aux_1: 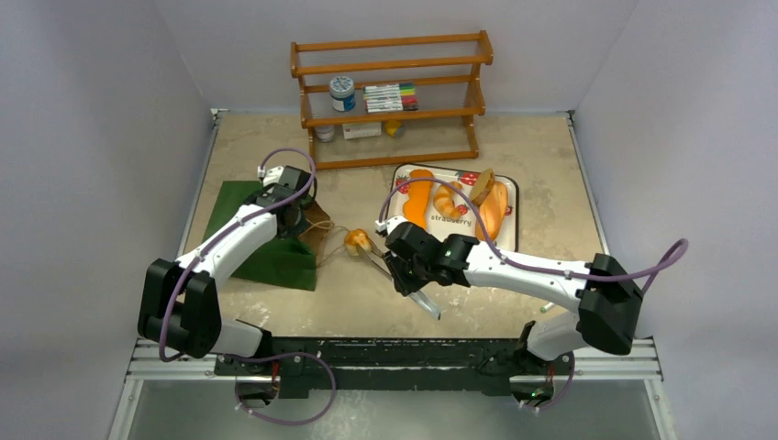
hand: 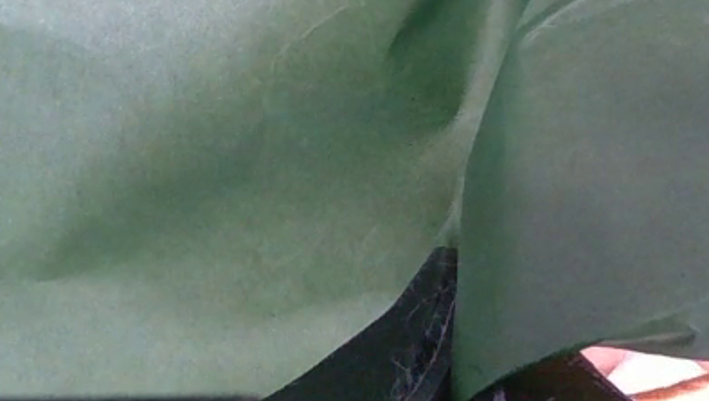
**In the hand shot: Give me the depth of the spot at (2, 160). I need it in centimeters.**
24.6

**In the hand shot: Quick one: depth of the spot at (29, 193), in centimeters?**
24.7

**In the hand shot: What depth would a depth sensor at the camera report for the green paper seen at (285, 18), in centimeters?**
20.9

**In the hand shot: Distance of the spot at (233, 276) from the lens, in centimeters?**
24.5

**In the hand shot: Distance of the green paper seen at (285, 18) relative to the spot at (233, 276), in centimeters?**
8.0

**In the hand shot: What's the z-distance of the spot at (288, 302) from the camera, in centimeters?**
24.2

